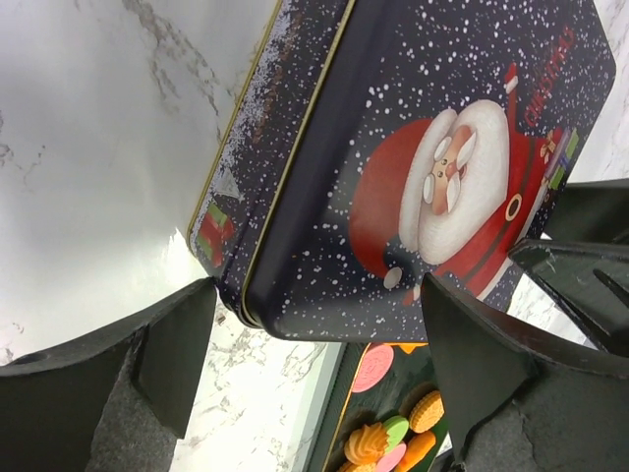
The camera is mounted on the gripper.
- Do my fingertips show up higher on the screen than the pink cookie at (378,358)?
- Yes
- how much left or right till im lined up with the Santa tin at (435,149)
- 4 cm right
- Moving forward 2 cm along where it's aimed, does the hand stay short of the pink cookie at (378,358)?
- Yes
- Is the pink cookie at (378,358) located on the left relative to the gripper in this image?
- No
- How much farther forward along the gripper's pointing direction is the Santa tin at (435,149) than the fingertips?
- About 3 cm
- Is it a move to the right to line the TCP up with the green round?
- Yes
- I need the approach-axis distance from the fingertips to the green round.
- About 1 cm
